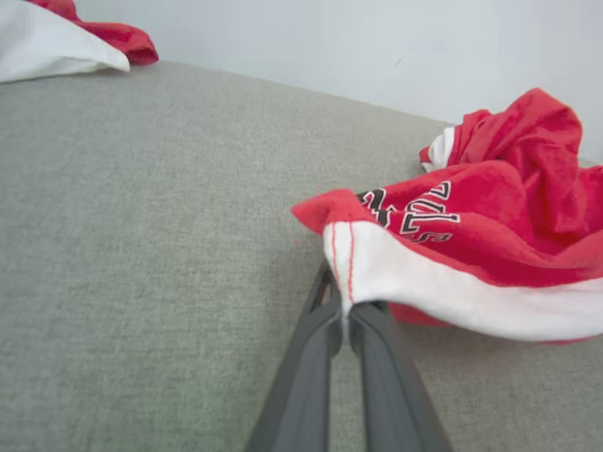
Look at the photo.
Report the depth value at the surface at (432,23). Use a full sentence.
Along the camera's viewing axis, the surface at (432,23) is 521 millimeters out.

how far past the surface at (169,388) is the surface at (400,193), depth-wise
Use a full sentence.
The surface at (400,193) sits deeper in the scene than the surface at (169,388), by 39 millimeters.

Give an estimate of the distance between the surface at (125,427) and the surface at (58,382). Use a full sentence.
The straight-line distance between the surface at (125,427) and the surface at (58,382) is 26 millimeters.

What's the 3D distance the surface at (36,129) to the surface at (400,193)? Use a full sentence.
The segment joining the surface at (36,129) and the surface at (400,193) has a length of 198 millimeters.

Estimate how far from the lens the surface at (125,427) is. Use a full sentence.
By my estimate, the surface at (125,427) is 102 millimeters from the camera.

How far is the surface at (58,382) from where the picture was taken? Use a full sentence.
Along the camera's viewing axis, the surface at (58,382) is 105 millimeters out.

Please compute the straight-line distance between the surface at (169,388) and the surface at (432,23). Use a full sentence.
A straight line from the surface at (169,388) to the surface at (432,23) would be 649 millimeters long.

